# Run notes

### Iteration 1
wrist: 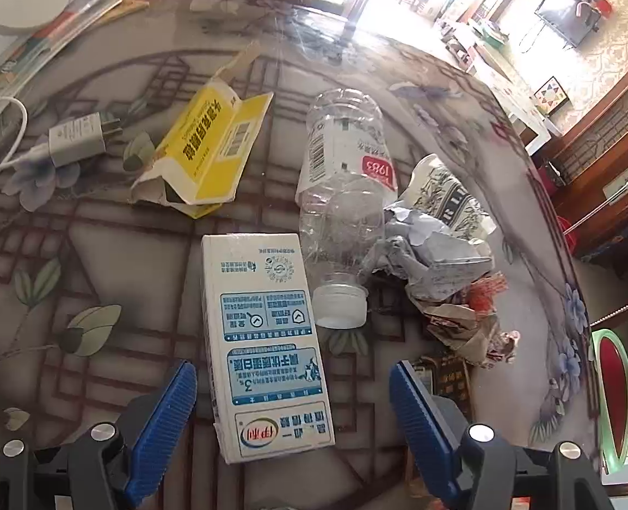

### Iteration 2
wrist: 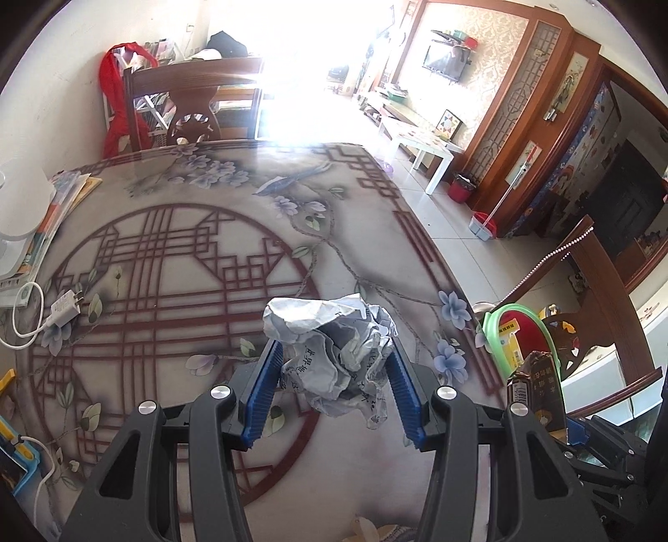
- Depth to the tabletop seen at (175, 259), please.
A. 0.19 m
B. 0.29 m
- B. 0.29 m
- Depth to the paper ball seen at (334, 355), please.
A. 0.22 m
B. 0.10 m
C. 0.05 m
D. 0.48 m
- B. 0.10 m
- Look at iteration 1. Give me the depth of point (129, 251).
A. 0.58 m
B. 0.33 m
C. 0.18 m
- C. 0.18 m
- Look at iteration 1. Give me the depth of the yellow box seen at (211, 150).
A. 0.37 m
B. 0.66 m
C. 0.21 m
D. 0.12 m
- C. 0.21 m
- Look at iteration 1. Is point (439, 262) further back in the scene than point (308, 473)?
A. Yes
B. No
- A. Yes
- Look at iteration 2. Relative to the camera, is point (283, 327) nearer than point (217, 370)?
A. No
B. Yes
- B. Yes
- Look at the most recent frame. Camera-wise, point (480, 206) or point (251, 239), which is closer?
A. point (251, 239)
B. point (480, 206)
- A. point (251, 239)
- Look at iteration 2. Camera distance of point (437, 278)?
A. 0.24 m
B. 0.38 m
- B. 0.38 m
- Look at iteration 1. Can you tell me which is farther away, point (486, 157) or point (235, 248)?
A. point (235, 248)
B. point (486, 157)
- B. point (486, 157)
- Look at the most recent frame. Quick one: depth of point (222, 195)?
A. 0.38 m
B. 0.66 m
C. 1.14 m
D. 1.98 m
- A. 0.38 m
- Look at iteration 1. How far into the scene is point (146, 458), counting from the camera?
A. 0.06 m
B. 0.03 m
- A. 0.06 m
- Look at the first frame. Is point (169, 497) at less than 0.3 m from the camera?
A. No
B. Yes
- B. Yes
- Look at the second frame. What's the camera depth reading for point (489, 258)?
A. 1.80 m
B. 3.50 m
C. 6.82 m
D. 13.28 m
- A. 1.80 m
